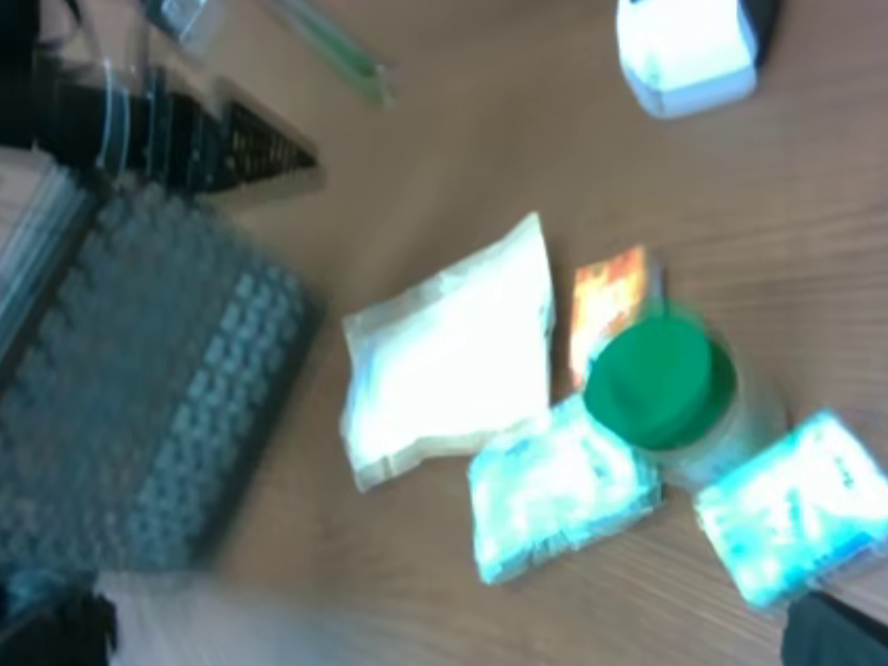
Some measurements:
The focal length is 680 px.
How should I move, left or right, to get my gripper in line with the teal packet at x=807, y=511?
right

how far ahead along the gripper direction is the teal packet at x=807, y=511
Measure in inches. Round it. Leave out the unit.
7

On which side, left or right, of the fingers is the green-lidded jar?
right

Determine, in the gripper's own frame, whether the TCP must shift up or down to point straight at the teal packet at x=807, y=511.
down

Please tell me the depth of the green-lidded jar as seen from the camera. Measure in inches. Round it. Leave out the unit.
11

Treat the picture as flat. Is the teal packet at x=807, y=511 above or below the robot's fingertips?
above

